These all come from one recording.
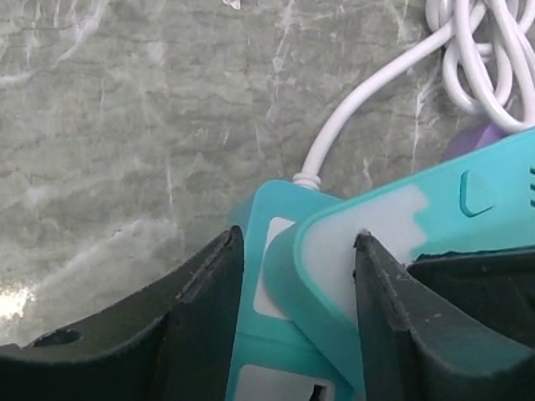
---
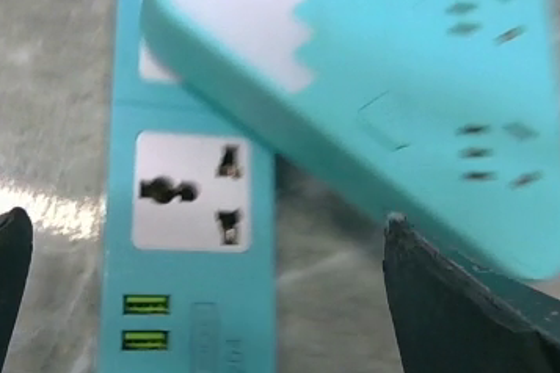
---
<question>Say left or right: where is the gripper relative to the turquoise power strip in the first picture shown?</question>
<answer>Left</answer>
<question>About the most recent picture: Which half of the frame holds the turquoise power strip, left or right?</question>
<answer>Left</answer>
